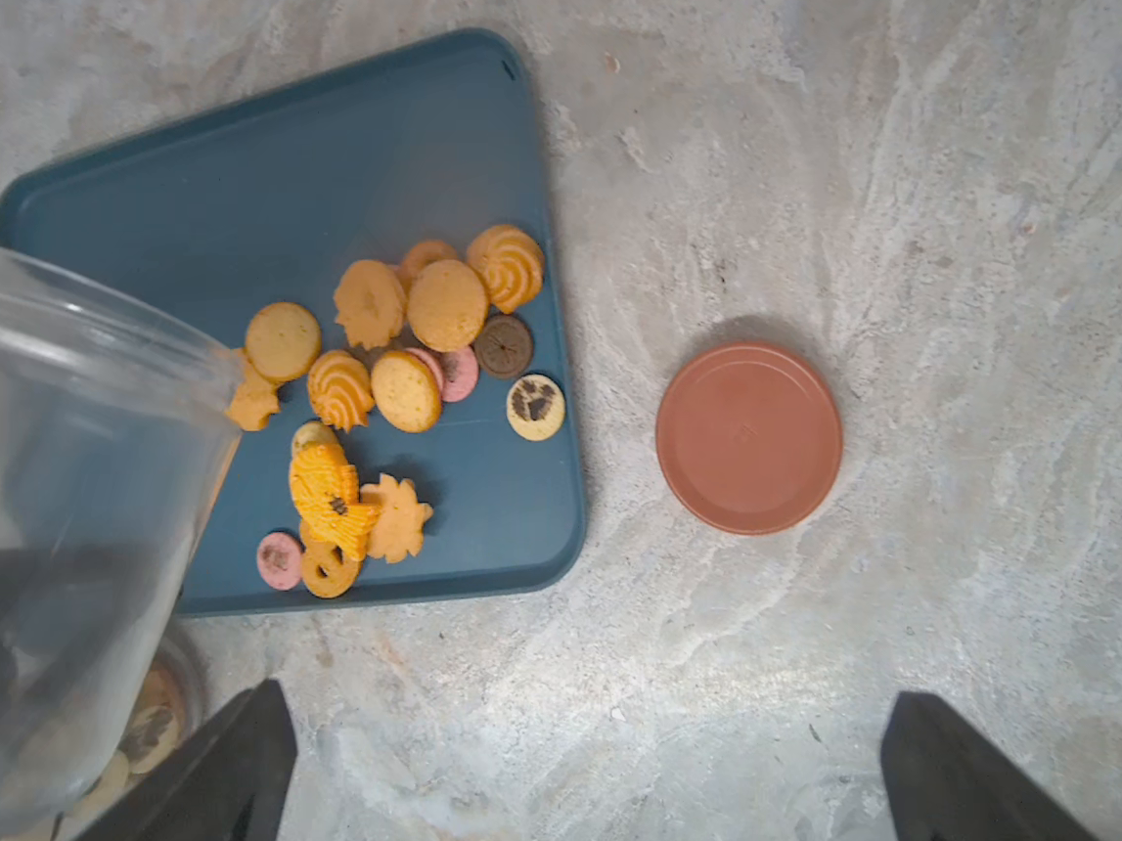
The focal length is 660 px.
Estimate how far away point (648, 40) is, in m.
0.33
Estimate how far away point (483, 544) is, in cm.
34.5
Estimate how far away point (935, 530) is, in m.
0.29
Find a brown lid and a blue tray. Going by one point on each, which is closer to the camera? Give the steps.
Brown lid: pixel (746, 438), depth: about 29.5 cm
Blue tray: pixel (225, 214), depth: about 39.2 cm
Depths: 29.5 < 39.2
Answer: brown lid
